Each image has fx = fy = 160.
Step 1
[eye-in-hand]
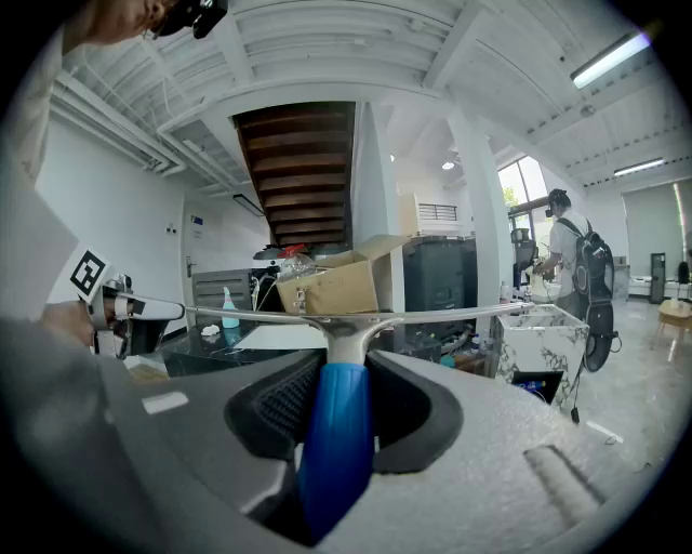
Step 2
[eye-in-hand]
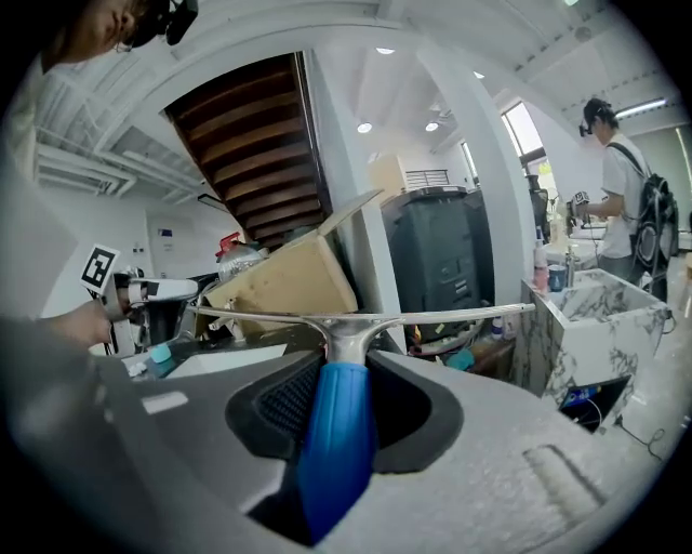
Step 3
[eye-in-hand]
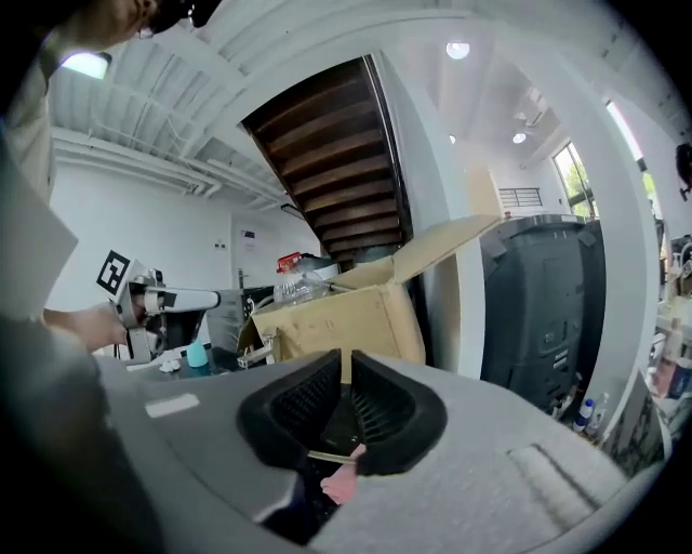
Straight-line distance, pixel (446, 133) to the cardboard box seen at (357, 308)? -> Roughly 2.5 ft in a straight line.
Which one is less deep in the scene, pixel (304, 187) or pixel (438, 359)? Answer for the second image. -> Pixel (438, 359) is nearer the lens.
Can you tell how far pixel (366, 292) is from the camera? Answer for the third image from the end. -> That's 2.9 ft.
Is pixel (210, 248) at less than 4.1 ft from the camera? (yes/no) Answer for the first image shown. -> No
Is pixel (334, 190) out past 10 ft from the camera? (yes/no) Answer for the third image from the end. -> No
